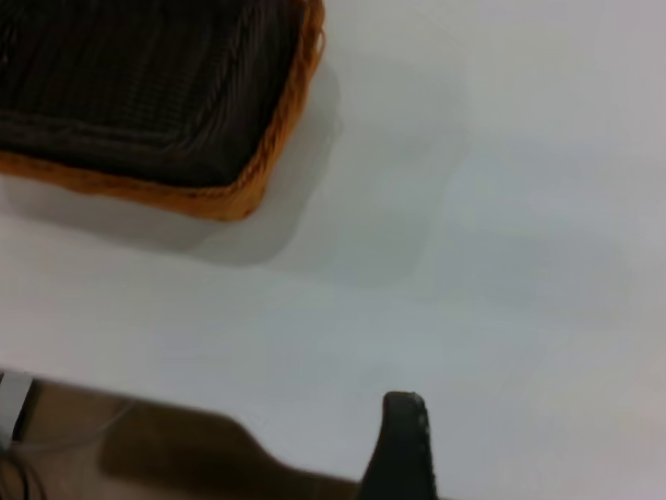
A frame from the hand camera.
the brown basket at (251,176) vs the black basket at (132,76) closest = The brown basket.
